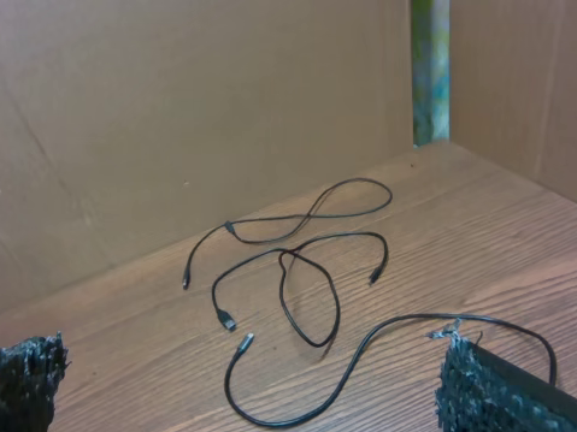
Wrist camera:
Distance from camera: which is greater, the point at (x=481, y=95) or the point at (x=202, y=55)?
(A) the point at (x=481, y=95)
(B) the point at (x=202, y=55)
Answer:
(A)
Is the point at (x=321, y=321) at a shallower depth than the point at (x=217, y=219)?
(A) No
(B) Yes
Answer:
(B)
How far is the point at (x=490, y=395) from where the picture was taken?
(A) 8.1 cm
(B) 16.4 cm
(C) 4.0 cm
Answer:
(A)
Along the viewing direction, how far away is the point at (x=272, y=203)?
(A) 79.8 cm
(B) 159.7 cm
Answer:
(A)
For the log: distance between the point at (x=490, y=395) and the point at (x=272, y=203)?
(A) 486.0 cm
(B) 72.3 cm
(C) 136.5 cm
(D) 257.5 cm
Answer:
(B)
